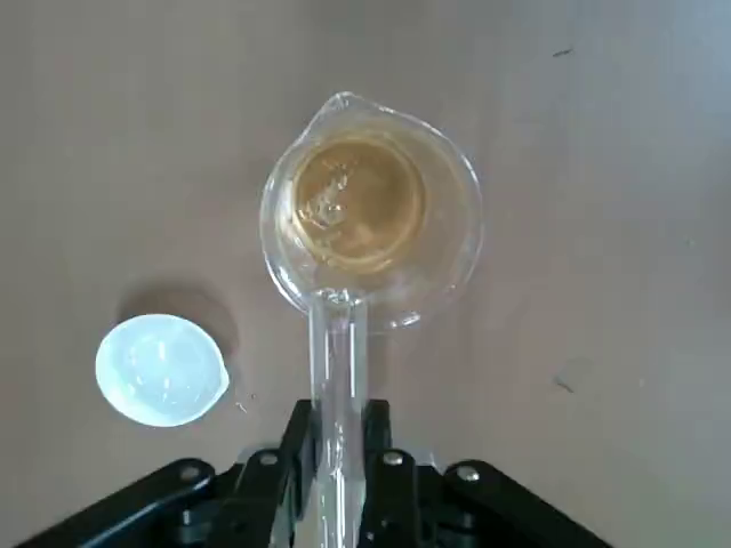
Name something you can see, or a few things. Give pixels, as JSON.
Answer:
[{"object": "thin glass tube", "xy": [338, 365]}]

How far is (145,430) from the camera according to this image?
27.3 centimetres

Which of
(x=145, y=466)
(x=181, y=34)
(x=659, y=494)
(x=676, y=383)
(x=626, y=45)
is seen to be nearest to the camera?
(x=181, y=34)

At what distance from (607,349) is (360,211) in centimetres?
19.6

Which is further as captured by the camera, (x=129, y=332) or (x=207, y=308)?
(x=207, y=308)

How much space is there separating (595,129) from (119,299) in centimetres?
28.6

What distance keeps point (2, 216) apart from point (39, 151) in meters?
0.040

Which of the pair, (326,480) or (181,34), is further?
(181,34)

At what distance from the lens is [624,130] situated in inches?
10.02

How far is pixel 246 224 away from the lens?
0.243m

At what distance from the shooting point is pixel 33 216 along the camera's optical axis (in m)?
0.229

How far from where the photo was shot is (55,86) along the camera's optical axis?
213 millimetres

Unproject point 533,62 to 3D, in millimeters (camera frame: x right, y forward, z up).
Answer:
(90, 237, 118)

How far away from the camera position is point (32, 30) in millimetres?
205

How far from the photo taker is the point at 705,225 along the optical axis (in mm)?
279

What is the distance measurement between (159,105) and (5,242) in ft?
0.360

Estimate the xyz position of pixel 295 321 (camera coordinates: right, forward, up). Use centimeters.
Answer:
(-4.3, 26.3, -2.4)

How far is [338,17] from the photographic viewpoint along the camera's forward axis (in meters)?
0.219
